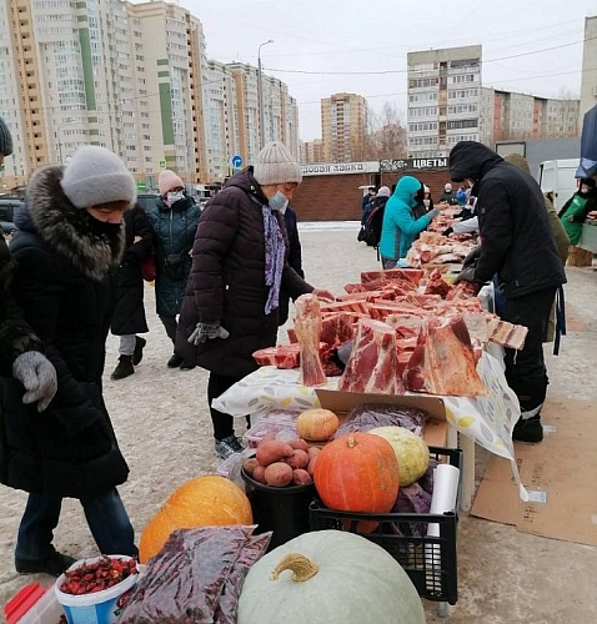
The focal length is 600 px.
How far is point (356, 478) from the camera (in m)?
1.825
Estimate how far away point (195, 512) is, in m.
1.865
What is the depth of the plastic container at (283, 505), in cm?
191.5
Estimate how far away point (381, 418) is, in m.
2.457
